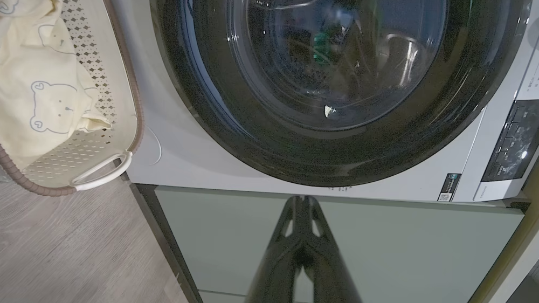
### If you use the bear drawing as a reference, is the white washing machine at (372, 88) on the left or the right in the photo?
right

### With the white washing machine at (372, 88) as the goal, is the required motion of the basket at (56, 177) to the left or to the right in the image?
right

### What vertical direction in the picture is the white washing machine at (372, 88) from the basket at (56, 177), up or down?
up

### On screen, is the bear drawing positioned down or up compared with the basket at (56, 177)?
up

